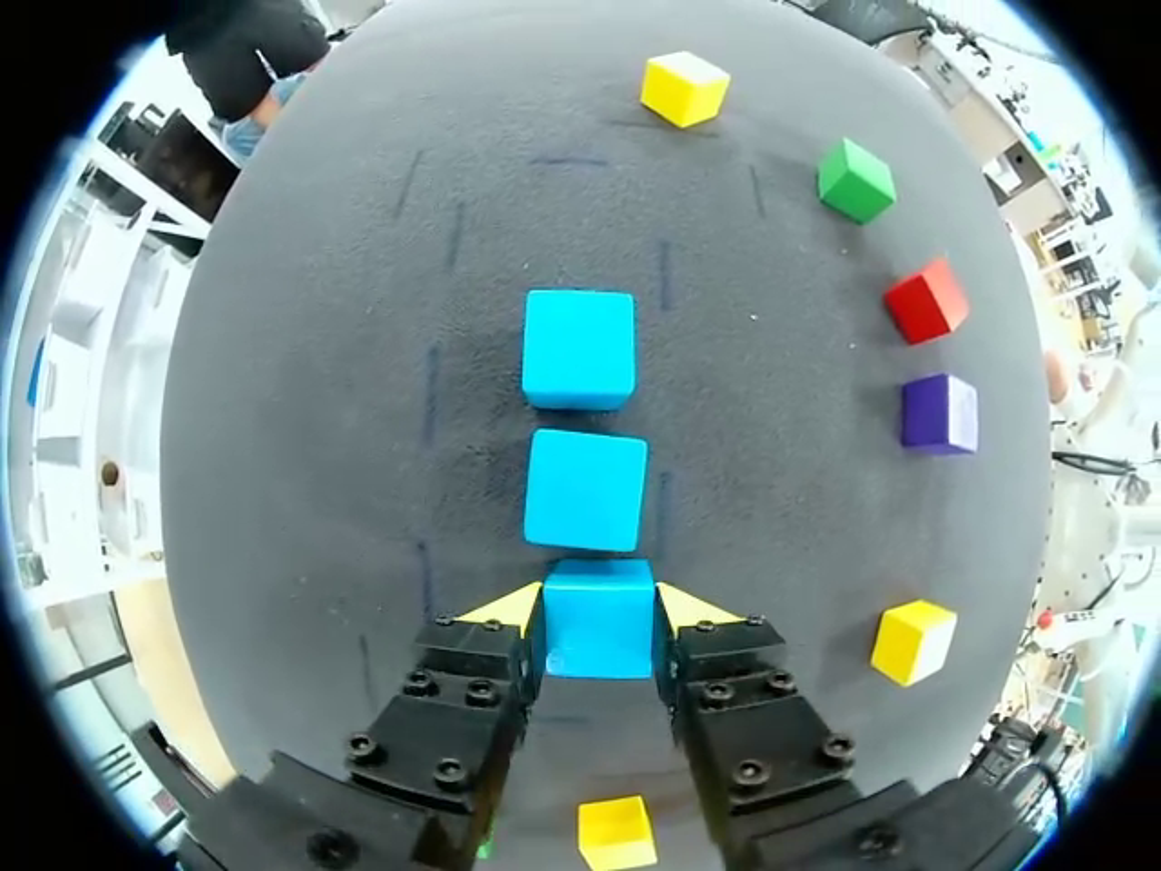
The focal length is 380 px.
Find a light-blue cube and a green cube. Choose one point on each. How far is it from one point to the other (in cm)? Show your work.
Light-blue cube: at (577, 331), depth ≈ 10.0 cm
Green cube: at (857, 185), depth ≈ 11.7 cm
Difference in the image plane ≈ 15.6 cm
Depth difference = 11.7 - 10.0 = 1.7 cm
Total distance = sqrt(difference in the image plane^2 + depth difference^2) = sqrt(15.6^2 + 1.7^2) = 15.7 cm
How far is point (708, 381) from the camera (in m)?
0.132
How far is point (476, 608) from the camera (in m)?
0.123
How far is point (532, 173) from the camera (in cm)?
13.4
